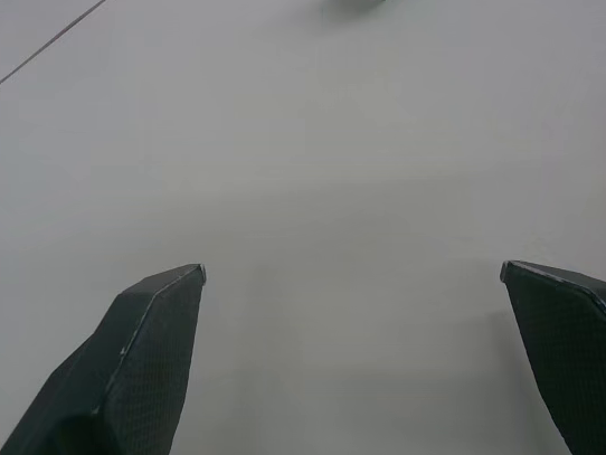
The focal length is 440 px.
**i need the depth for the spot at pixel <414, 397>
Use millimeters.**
About 95 millimeters.

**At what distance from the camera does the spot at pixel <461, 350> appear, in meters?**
About 0.097 meters.

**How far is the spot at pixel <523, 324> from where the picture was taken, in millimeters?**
About 89 millimeters.

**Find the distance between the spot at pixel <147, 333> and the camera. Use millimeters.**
About 67 millimeters.

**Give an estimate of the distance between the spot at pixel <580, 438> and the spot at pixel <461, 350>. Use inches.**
About 1.2 inches.

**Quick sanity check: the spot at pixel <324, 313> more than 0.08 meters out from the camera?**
Yes.

